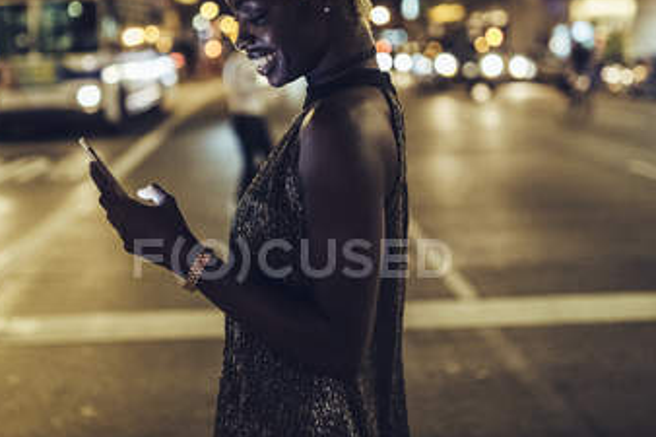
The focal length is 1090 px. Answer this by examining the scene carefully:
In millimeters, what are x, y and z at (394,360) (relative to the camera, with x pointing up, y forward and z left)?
(-268, 2098, -127)

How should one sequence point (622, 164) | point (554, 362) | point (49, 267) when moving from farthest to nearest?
point (622, 164) → point (49, 267) → point (554, 362)

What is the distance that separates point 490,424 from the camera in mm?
5159

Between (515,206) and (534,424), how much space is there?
277 inches

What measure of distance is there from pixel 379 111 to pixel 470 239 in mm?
8295

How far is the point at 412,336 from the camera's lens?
261 inches

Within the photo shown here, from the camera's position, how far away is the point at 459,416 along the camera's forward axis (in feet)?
17.3

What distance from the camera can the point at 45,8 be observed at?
73.1 ft

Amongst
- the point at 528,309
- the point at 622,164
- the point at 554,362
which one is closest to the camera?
the point at 554,362

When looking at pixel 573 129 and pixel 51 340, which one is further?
pixel 573 129

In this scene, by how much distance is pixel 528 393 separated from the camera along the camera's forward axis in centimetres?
559

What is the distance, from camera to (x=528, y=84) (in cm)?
5028

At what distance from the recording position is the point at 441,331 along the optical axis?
6801mm

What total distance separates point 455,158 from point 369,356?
15.3 m

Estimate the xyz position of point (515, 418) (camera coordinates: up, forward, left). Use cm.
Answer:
(-94, 523, -88)

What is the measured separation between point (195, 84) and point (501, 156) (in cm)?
3930

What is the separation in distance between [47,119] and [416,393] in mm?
17980

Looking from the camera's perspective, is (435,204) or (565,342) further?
(435,204)

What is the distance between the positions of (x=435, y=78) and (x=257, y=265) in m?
44.1

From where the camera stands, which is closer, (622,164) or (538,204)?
(538,204)

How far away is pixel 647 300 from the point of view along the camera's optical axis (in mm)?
7572

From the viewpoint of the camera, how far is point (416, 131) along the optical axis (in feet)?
74.9

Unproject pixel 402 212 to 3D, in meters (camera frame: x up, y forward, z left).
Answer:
(0.01, 2.05, -0.14)
